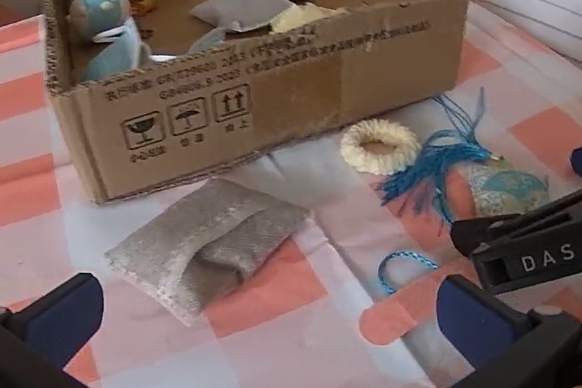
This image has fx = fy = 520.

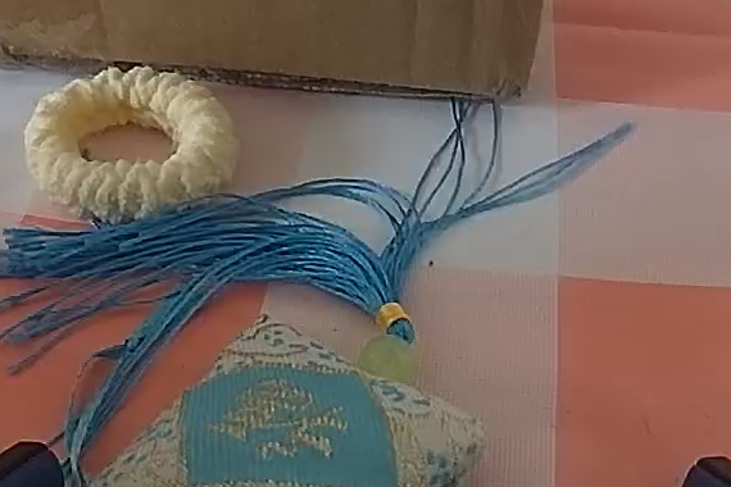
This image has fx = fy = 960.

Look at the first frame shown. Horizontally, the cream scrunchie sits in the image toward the right.
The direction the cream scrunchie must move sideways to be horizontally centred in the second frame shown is right.
